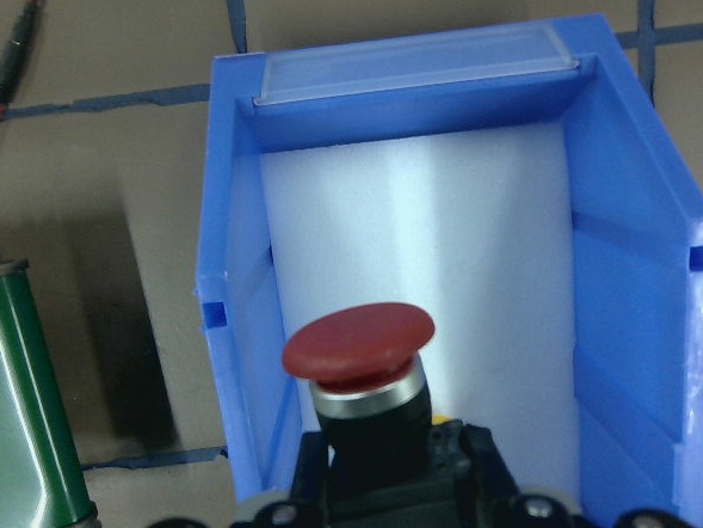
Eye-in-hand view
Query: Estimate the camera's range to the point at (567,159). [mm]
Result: 311mm
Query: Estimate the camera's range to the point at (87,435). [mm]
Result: 383mm
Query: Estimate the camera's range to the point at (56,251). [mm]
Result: 354mm
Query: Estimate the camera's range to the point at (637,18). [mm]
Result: 324mm
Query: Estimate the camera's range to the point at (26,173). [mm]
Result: 344mm
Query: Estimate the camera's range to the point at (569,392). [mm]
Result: 342mm
